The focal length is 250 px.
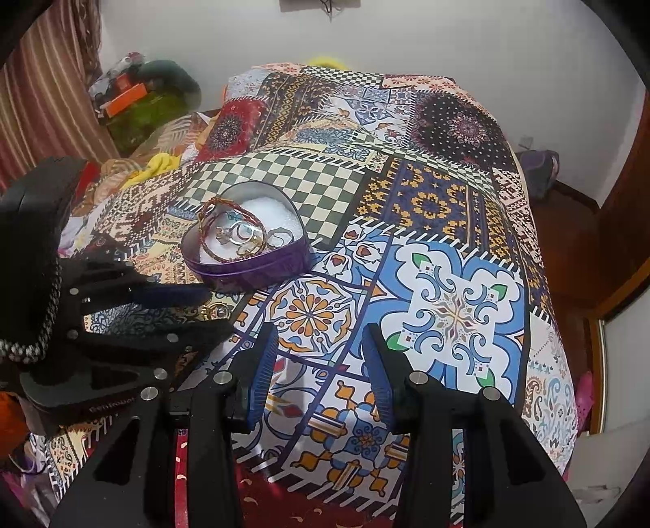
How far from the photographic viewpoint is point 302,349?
154 millimetres

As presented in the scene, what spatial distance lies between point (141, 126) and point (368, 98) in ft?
4.599

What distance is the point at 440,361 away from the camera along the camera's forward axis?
138 millimetres

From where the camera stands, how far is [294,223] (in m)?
0.190

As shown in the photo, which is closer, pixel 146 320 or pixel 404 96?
pixel 146 320

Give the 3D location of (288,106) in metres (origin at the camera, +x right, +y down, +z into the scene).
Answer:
(-0.068, -0.389, 0.508)

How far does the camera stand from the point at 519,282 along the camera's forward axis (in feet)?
0.546

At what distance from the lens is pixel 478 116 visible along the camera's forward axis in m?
0.438

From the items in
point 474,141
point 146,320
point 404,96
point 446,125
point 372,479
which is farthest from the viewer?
point 404,96

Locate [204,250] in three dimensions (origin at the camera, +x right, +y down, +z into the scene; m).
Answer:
(-0.087, -0.014, 0.180)

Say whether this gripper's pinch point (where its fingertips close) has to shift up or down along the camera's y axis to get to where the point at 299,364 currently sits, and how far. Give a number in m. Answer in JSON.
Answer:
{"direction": "down", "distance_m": 0.022}

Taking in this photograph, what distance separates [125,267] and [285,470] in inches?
6.89

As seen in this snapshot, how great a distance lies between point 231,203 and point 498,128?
2.165 feet

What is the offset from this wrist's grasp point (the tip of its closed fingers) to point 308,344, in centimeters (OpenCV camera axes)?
(-0.7, 1.2, 2.7)

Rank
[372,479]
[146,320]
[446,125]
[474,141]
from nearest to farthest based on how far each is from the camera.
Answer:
[372,479], [146,320], [474,141], [446,125]

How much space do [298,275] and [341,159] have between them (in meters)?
0.150

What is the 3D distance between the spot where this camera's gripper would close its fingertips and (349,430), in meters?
0.052

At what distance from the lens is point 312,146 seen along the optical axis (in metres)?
0.280

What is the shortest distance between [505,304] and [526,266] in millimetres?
70

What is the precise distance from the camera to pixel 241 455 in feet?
0.320

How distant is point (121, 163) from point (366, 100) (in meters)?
0.983

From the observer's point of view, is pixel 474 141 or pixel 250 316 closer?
pixel 250 316

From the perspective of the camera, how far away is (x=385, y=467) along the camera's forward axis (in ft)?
0.321

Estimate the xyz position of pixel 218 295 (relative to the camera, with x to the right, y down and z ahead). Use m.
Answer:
(-0.077, 0.021, 0.185)

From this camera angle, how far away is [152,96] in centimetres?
102.7

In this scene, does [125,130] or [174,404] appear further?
[125,130]

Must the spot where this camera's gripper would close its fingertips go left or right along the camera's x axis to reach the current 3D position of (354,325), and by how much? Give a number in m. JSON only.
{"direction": "right", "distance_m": 0.024}
